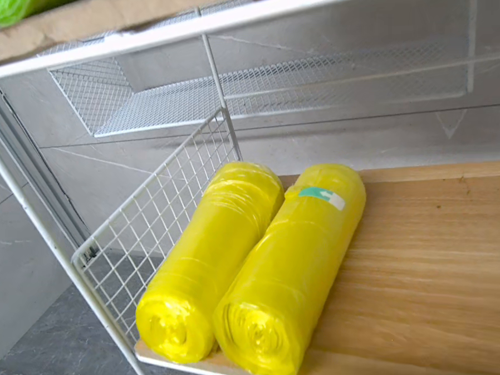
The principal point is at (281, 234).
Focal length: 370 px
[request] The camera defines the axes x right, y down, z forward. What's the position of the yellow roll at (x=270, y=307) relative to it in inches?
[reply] (0.1, 1.2, 6.6)
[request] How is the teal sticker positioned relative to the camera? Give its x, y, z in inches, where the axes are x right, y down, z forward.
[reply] (1.3, -0.9, 8.9)
